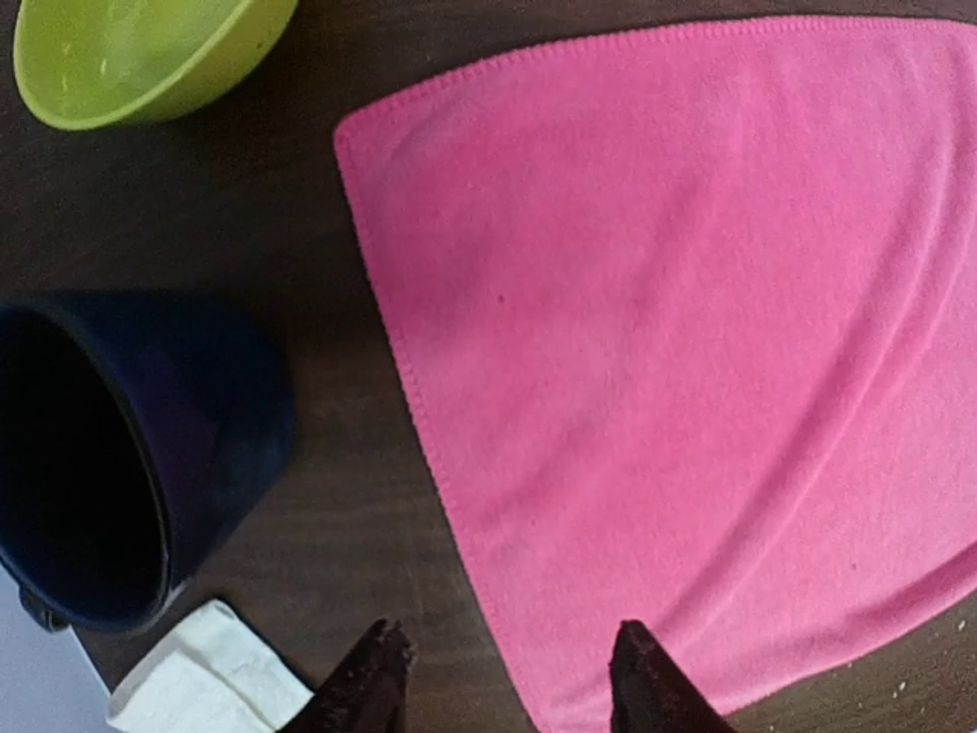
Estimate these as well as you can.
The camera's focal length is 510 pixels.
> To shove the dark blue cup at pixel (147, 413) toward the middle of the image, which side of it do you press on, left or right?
left
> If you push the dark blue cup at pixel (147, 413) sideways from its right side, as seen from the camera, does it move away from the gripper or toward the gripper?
away from the gripper
